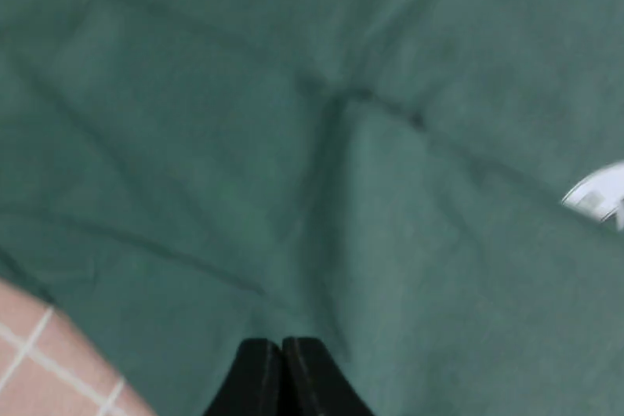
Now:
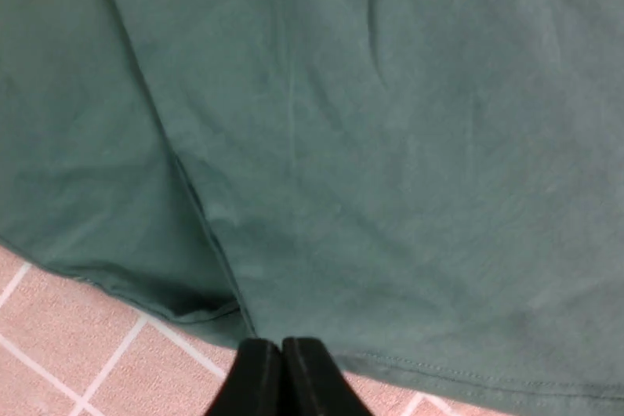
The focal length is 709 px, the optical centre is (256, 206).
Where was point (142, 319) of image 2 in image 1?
hidden
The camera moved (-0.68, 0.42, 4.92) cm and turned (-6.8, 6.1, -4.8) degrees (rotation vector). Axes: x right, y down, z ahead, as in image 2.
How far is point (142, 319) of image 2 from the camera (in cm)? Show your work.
Match in image 1: hidden, so can't triangulate
Estimated depth ~ 26.9 cm
